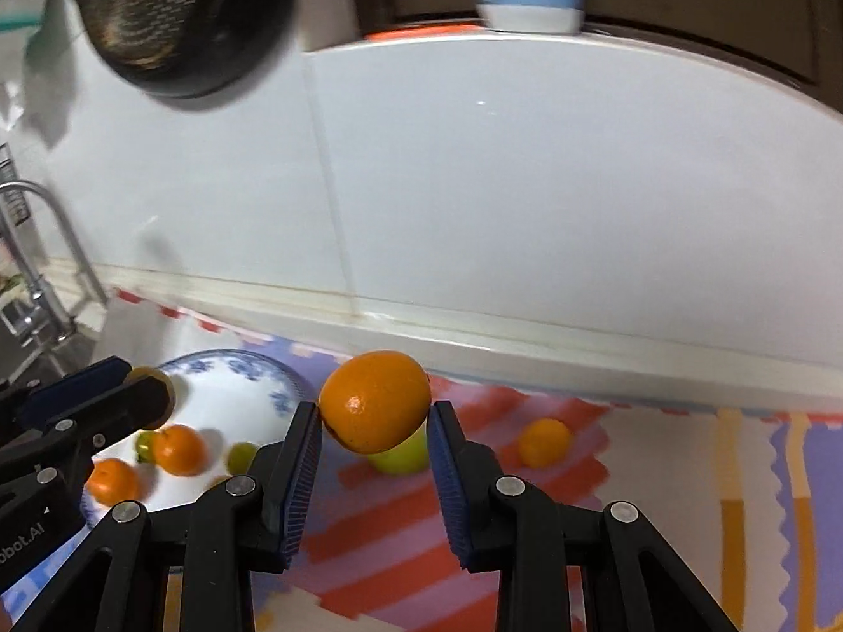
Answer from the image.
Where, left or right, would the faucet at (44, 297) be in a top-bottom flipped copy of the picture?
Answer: left
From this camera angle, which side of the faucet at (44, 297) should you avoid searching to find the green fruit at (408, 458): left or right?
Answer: left
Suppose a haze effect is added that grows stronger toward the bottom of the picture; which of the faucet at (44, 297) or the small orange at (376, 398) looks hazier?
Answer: the small orange
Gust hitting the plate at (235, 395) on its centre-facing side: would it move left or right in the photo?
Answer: left
